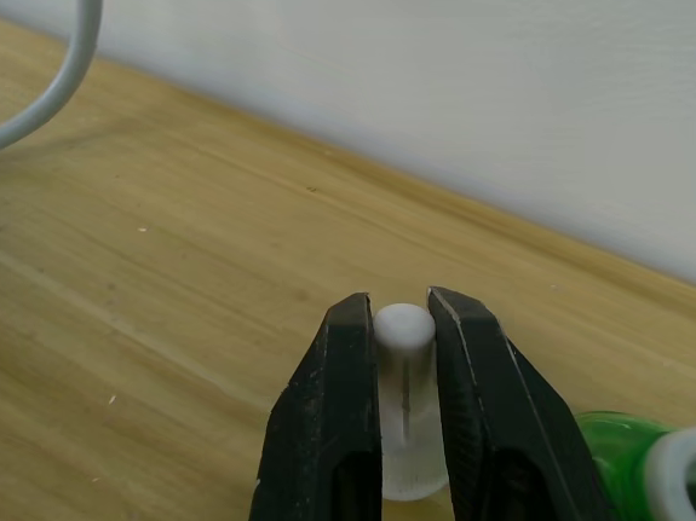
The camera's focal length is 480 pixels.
[request] Could you estimate how far the small white cap seen at (404, 385) is from the camera?
[reply] 9.4 cm.
[request] I want to know how far pixel (266, 90) is from pixel (72, 223).
[reply] 12.8 cm.
